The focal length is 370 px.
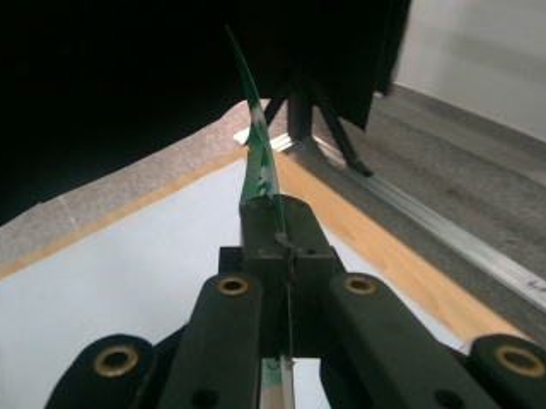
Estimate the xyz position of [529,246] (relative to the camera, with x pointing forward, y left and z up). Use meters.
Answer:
(1.196, -0.778, -0.127)

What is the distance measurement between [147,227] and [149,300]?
10.5 centimetres

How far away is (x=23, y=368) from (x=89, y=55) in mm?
765

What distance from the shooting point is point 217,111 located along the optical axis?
1279mm

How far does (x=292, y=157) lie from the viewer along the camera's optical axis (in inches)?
59.71

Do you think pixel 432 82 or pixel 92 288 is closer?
pixel 92 288

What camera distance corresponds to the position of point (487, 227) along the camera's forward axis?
4.094 feet

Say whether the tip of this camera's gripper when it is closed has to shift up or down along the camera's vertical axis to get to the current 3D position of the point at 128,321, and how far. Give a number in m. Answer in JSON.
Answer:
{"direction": "down", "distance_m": 0.112}

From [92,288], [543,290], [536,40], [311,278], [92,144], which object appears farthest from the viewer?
[536,40]

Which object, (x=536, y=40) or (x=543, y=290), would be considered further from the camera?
(x=536, y=40)

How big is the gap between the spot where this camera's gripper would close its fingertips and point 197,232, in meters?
0.35

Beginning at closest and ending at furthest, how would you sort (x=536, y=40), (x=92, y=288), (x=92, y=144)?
(x=92, y=288), (x=92, y=144), (x=536, y=40)

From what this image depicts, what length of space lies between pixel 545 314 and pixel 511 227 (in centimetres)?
29.8

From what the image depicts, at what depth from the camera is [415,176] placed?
142.4 centimetres

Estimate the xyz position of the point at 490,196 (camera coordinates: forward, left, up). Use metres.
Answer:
(1.338, -0.742, 0.027)

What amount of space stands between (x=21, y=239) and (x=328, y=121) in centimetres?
124.8

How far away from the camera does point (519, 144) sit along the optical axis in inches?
58.07

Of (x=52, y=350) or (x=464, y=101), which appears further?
(x=464, y=101)

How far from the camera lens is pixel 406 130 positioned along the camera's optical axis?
63.77 inches

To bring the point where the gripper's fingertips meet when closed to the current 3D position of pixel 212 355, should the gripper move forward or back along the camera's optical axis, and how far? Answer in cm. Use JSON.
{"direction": "back", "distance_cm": 5.9}

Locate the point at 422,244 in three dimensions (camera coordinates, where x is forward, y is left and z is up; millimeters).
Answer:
(1211, -466, -126)

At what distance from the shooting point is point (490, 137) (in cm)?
154.6

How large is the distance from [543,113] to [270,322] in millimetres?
1634

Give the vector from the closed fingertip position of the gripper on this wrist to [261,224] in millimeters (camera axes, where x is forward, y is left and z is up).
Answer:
(-15, 2, 3)

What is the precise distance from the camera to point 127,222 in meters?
0.46

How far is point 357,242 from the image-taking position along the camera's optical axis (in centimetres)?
44.7

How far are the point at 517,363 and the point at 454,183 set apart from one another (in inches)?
57.79
